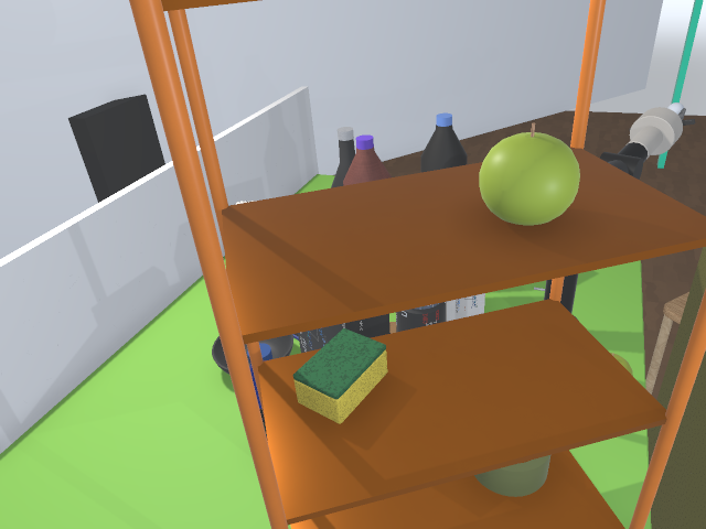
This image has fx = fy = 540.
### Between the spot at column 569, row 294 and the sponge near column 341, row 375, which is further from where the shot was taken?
the spot at column 569, row 294

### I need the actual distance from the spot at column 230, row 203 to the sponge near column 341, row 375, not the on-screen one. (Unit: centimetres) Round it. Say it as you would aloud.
eighty centimetres

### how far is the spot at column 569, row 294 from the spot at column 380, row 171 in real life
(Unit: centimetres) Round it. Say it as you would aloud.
thirty-seven centimetres

